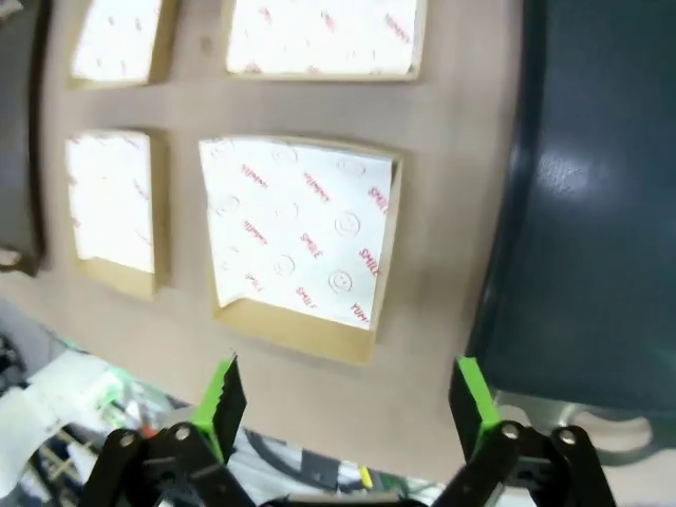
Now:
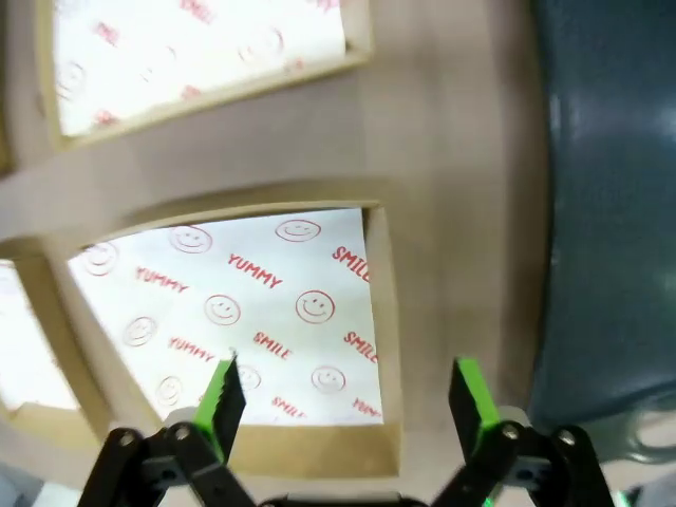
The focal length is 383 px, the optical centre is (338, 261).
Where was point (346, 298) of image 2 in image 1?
[369, 224]
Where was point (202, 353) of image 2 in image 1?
[261, 237]
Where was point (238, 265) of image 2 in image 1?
[306, 180]
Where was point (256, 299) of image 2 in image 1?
[311, 208]
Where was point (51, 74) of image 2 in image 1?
[225, 28]
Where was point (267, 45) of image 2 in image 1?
[364, 56]
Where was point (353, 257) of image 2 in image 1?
[380, 196]
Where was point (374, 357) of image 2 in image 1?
[376, 272]
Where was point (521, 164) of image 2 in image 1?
[501, 166]
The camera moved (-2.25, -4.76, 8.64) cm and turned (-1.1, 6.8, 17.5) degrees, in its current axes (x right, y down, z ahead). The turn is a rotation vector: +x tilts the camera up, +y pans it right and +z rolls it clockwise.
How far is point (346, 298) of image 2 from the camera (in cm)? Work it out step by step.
Same point in image 1: (369, 224)
Lens distortion: small
Corrected for the turn = (369, 224) rotated by (1.1, -6.8, -17.5) degrees = (310, 216)
Shift in y = 216 − 298 = -82 px
Pixels from centre = 216 − 261 = -45 px
Depth = (focal length × move down − pixels from centre × move ahead) ÷ shift = (383 × (-4.76) − (-45) × 8.64) ÷ (-82) = (-1823.08 − (-388.8)) ÷ (-82) = -1434.28 ÷ (-82) = 17.5 cm
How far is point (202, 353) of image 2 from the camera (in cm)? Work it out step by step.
Same point in image 1: (261, 237)
Lens distortion: too large to triangulate
Depth by eye ≈ 19.1 cm
